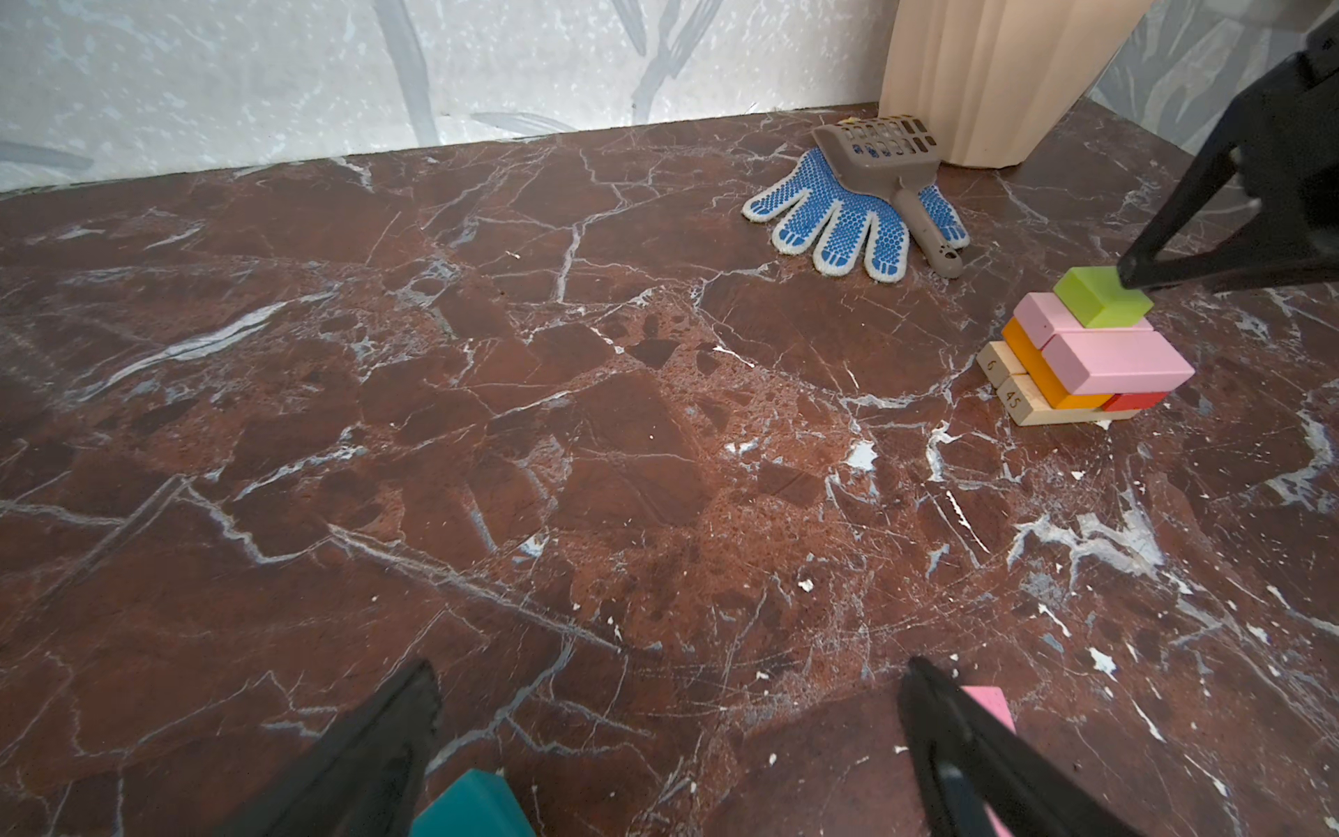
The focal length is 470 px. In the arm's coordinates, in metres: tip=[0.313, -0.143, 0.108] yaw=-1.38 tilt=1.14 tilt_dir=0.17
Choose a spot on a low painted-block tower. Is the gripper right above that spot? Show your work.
Low painted-block tower: pixel (1086, 367)
Going straight down, the gripper lands at: (646, 747)
Error right in the picture ~ 0.219 m
Error up in the picture ~ 0.146 m
Picture right, in the arm's axes = (cos(yaw), sin(yaw)) = (cos(-1.38), sin(-1.38)) = (0.190, -0.982)
Picture up, in the arm's axes = (-sin(yaw), cos(yaw)) = (0.982, 0.190)
Move = error right * picture right + error up * picture up = 0.219 * (0.190, -0.982) + 0.146 * (0.982, 0.190) = (0.185, -0.187) m
Goal = tip + move = (0.313, -0.143) + (0.185, -0.187) = (0.498, -0.330) m
Length of the move = sqrt(0.185**2 + (-0.187)**2) = 0.263 m
Lined up (within 0.02 m)? 0.263 >= 0.02, so no
